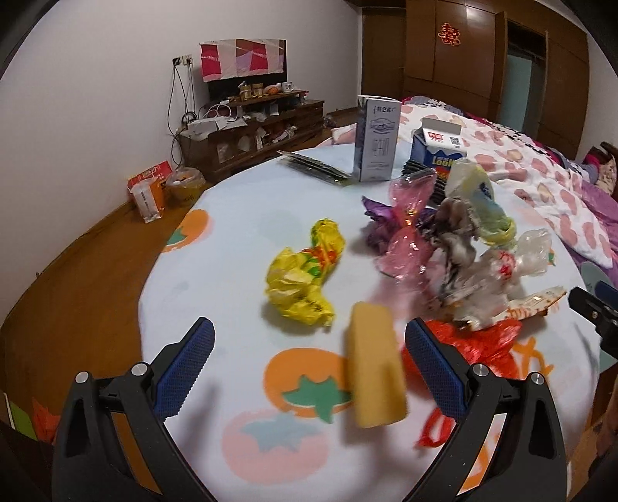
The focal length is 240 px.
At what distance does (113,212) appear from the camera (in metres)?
1.345

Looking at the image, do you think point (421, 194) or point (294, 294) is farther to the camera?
point (421, 194)

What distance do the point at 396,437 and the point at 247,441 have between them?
9.2 cm

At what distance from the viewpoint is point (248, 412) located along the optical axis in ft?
0.404

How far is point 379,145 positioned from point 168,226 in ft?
4.593

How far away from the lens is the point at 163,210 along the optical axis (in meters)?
1.401

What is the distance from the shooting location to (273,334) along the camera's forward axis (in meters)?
0.169

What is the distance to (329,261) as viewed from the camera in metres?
0.203

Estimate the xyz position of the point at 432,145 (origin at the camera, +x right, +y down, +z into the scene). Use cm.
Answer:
(17.6, -15.5, 28.2)

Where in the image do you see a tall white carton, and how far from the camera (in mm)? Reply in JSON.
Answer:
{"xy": [376, 145], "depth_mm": 307}

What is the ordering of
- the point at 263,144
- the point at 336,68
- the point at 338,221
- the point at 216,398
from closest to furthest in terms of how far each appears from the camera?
the point at 216,398 → the point at 338,221 → the point at 263,144 → the point at 336,68

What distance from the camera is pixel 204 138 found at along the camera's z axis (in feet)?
4.478

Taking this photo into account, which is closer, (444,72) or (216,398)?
(216,398)

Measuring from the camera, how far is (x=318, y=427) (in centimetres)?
11.8

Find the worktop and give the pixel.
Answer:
(240, 455)

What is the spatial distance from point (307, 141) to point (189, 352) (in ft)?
8.131

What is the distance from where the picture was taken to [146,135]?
1.322m

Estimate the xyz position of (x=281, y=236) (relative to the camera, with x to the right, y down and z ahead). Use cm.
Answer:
(-2.9, -1.9, 24.7)

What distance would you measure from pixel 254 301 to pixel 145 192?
4.899 feet
